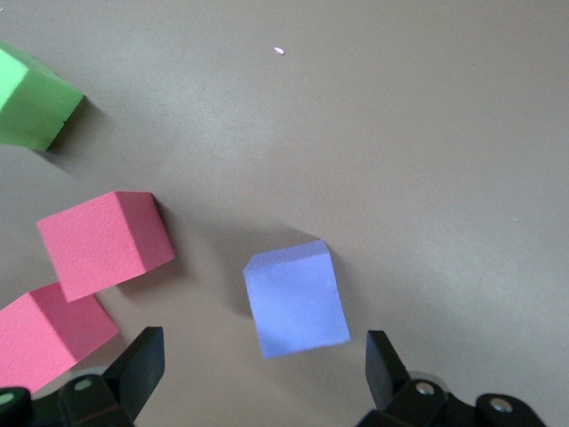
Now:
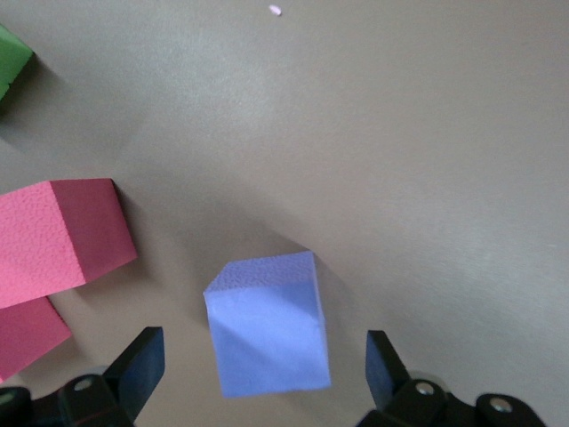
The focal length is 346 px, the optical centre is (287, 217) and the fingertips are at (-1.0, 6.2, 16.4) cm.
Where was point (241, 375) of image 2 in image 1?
[277, 338]
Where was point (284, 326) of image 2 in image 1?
[308, 293]
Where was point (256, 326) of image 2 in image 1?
[287, 295]
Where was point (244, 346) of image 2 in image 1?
[279, 312]
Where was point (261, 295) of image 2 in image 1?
[289, 270]
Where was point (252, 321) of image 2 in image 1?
[283, 291]
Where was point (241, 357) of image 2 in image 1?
[277, 321]
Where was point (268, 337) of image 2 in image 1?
[297, 303]
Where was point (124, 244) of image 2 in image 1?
[165, 245]
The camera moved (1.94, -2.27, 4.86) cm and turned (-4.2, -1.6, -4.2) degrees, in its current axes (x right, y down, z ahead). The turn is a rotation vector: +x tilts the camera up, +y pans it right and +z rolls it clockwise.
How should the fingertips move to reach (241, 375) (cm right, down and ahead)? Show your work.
Match in image 1: (277, 338)
Lens distortion: small
With the camera's turn undone = (277, 338) rotated by (4.2, 1.6, 4.2) degrees = (279, 309)
Disparity in y = 309 - 375 = -66 px
Pixels from centre = 309 - 217 = 92 px
Depth = (focal length * move down - pixels from centre * move ahead) / disparity = (346 * (-2.27) - 92 * 4.86) / (-66) = (-785.42 - 447.12) / (-66) = -1232.54 / (-66) = 18.7 cm
Right of the camera = (x - centre x) * depth / focal length = (241 - 287) * 18.7 / 346 = -2.5 cm
Down from the camera = (y - centre y) * depth / focal length = (375 - 217) * 18.7 / 346 = 8.5 cm
Offset = (right, down, depth) - fingertips = (-2.5, 8.5, 18.7) - (-1.0, 6.2, 16.4) = (-1.5, 2.3, 2.3) cm
Between the fingers? no
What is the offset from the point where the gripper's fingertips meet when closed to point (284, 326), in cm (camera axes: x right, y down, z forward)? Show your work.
Match in image 1: (308, 293)
Lens distortion: small
With the camera's turn undone = (308, 293) rotated by (4.2, 1.6, 4.2) degrees = (313, 269)
Disparity in y = 269 - 326 = -57 px
Pixels from centre = 269 - 217 = 52 px
Depth = (focal length * move down - pixels from centre * move ahead) / disparity = (346 * (-2.27) - 52 * 4.86) / (-57) = (-785.42 - 252.72) / (-57) = -1038.14 / (-57) = 18.2 cm
Right of the camera = (x - centre x) * depth / focal length = (284 - 287) * 18.2 / 346 = -0.2 cm
Down from the camera = (y - centre y) * depth / focal length = (326 - 217) * 18.2 / 346 = 5.7 cm
Offset = (right, down, depth) - fingertips = (-0.2, 5.7, 18.2) - (-1.0, 6.2, 16.4) = (0.8, -0.5, 1.8) cm
Between the fingers? no
